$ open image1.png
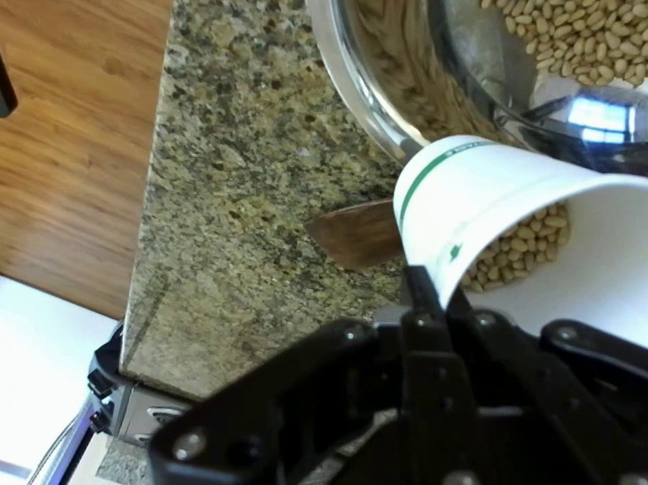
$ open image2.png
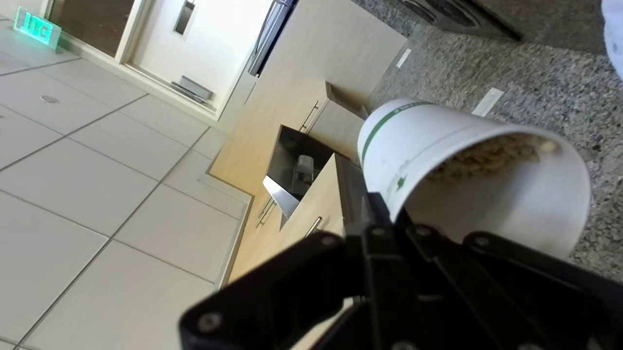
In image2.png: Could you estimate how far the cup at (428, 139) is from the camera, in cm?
Approximately 15.3 cm.

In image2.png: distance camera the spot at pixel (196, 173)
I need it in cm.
Approximately 277.7 cm.

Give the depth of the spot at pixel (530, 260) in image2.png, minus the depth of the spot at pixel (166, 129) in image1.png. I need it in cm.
-27.0 cm.

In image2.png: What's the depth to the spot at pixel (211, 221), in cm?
Approximately 234.6 cm.

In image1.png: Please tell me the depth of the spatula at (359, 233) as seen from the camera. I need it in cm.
Approximately 41.0 cm.

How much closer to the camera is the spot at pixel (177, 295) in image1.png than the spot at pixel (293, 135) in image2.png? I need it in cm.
143.5 cm.

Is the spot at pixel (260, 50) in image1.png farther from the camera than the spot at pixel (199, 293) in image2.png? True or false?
False.

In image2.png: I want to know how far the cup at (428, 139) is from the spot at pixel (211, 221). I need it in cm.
Approximately 233.0 cm.

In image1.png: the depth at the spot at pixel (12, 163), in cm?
Approximately 220.1 cm.

